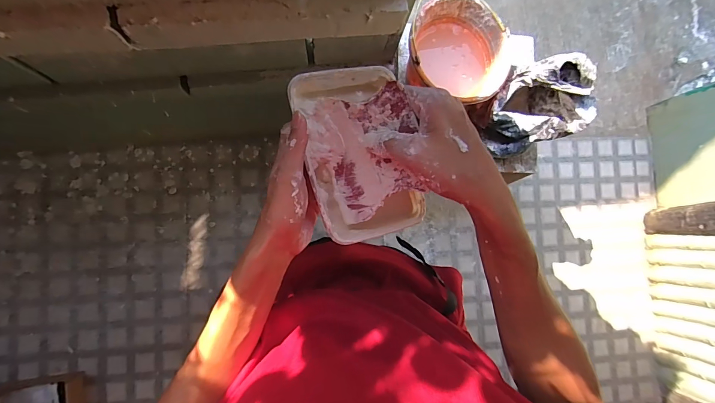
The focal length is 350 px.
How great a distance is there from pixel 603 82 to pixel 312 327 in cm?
181.7

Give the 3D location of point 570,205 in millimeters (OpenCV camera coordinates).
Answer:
(971, 21, 1575)

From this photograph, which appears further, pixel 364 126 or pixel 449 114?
pixel 364 126

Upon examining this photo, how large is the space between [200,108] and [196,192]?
0.332 meters

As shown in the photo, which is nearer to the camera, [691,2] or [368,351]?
[368,351]

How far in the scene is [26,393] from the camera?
1244 millimetres

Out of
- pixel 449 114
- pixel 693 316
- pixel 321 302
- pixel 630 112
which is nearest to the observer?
pixel 449 114

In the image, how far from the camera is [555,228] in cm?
156.5

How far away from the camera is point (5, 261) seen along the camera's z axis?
129.7 cm

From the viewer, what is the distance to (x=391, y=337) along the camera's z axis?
32.0cm

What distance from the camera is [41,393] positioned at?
1248mm

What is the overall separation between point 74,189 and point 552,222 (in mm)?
1988

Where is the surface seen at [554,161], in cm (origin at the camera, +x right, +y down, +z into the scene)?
(87.7, -17.9, 154.6)

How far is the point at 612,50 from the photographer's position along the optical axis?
5.142 ft

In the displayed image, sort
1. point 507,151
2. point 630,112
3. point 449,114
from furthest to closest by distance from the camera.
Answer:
1. point 630,112
2. point 507,151
3. point 449,114

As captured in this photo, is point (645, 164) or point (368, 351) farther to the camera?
point (645, 164)

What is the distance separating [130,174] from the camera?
138.2 centimetres

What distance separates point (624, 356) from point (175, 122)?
2.184 m

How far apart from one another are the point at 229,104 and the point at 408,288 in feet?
3.963

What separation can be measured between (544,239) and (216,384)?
5.212ft

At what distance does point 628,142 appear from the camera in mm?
1556

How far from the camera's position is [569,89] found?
0.861 m

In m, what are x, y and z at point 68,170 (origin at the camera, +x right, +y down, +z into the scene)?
(-1.110, -0.120, 1.362)
